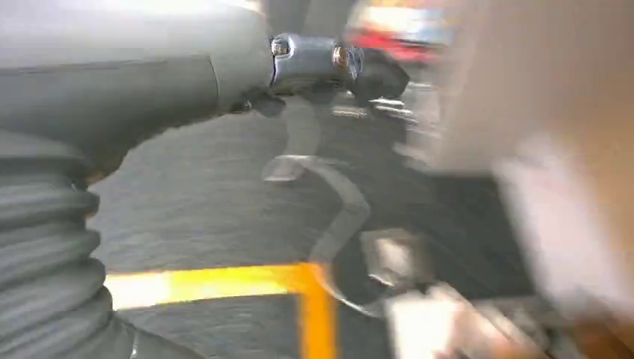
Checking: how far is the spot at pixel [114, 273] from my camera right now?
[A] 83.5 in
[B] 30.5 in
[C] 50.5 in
B
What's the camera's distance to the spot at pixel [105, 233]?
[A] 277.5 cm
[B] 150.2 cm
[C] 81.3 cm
C
